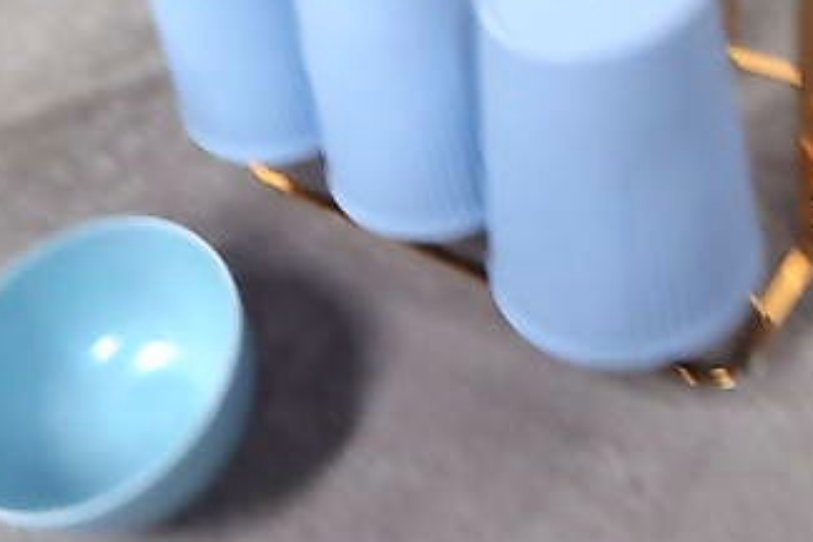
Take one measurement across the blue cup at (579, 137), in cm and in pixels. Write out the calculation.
True size ≈ 6.6 cm
Edge pixels: (482, 143), (740, 128)
Size in pixels = √((740 − 482)² + (143 − 128)²) = 258 px
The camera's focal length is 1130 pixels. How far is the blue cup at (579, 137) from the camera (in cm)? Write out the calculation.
Depth = focal length × true size ÷ size in pixels = 1130 × 6.6 ÷ 258 = 28.9 cm
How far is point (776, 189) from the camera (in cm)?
39.7
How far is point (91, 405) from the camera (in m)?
0.436
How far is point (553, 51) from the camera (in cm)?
26.9
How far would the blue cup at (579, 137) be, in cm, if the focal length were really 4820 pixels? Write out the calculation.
Depth = focal length × true size ÷ size in pixels = 4820 × 6.6 ÷ 258 = 123.3 cm
